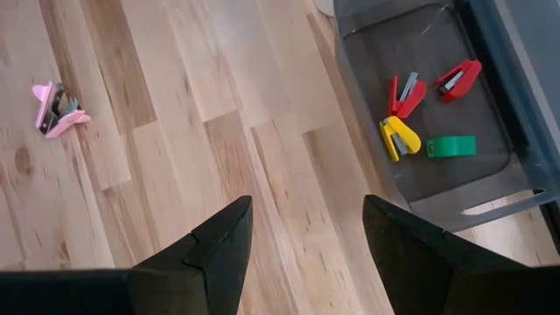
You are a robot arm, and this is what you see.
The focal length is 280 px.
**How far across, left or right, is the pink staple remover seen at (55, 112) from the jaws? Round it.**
25 cm to the left

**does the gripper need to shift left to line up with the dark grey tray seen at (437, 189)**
no

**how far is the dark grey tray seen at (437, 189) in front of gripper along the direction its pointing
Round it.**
14 cm

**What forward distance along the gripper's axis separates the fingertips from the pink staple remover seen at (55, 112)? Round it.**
19 cm

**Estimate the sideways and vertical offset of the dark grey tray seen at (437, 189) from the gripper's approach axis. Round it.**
13 cm to the right / 6 cm down

